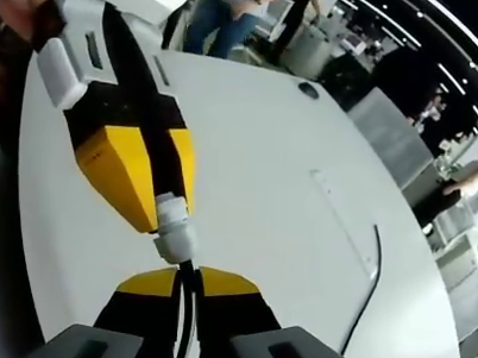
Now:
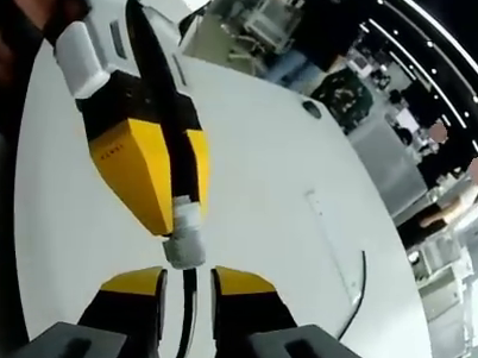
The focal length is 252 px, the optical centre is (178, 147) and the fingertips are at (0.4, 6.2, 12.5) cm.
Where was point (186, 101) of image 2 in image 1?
[168, 101]
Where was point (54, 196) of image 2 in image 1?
[57, 200]
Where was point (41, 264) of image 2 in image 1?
[51, 267]
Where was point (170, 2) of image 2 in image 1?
[147, 6]
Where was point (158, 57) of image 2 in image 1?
[138, 61]
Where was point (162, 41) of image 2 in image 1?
[142, 44]
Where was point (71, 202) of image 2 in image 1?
[75, 204]
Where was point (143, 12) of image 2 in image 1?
[122, 18]
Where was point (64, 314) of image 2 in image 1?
[80, 315]
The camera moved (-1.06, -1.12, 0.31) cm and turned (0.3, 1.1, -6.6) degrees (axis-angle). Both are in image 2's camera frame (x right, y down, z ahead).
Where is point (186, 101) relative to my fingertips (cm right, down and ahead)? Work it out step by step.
Match in image 1: (168, 101)
Lens distortion: small
Corrected for the turn = (168, 101) rotated by (-0.3, -1.1, 6.6) degrees = (168, 101)
Disparity in x = 168 - 186 = -18 px
Pixels from centre = 168 - 178 = -10 px
Depth = (focal length * move right - pixels from centre * move ahead) / disparity = (252 * (-1.06) - (-10) * 0.31) / (-18) = (-267.12 - (-3.1)) / (-18) = -264.02 / (-18) = 14.7 cm
Right of the camera = (x - centre x) * depth / focal length = (186 - 178) * 14.7 / 252 = 0.5 cm
Down from the camera = (y - centre y) * depth / focal length = (101 - 147) * 14.7 / 252 = -2.7 cm
Offset = (right, down, depth) - fingertips = (0.5, -2.7, 14.7) - (0.4, 6.2, 12.5) = (0.1, -8.9, 2.2) cm
Between the fingers? no
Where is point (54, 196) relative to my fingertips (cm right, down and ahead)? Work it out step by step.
Match in image 1: (57, 200)
Lens distortion: too large to triangulate
Depth: about 28.0 cm
Right of the camera: about -15.4 cm
Down from the camera: about 6.1 cm
Offset = (right, down, depth) - fingertips = (-15.4, 6.1, 28.0) - (0.4, 6.2, 12.5) = (-15.8, -0.1, 15.5) cm
Between the fingers? no
